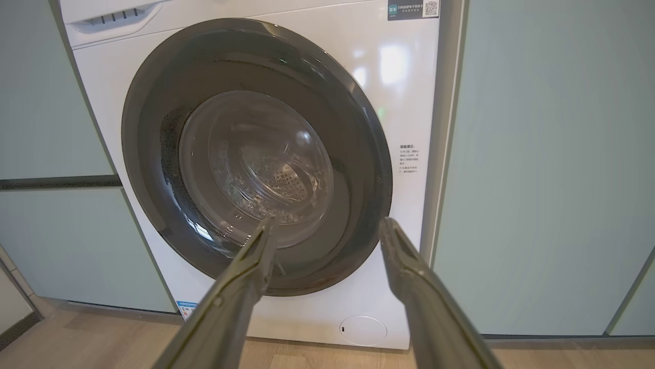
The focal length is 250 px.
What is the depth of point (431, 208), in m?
0.46
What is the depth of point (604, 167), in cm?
40.4
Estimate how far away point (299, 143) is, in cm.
44.9
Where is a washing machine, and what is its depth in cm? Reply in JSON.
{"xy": [260, 96], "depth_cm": 41.6}
